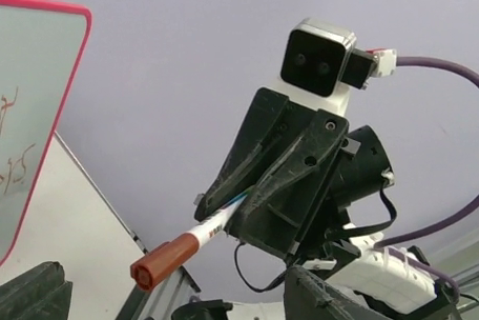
Q1. Does forward motion of 1 centimetre put the gripper's fingertips on the far side of the point level with the brown cap at (162,261)?
A1. nope

Q2. Going straight, would the gripper come within 1 centimetre of the brown cap at (162,261)?
A2. nope

